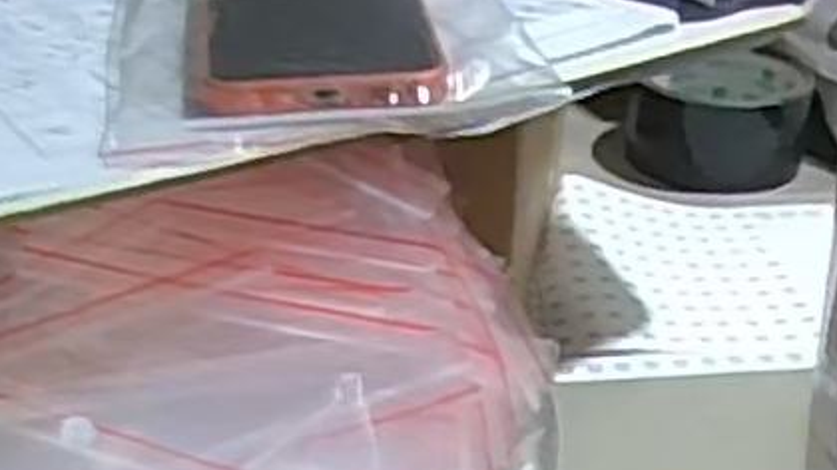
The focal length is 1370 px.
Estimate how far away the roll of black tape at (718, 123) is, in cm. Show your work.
Opposite edges: (621, 123), (807, 123)
Actual span: about 9.6 cm
Span in the image = 807 - 621 = 186 px
Distance = focal length * actual span / span in the image = 1370 * 9.6 / 186 = 70.7 cm
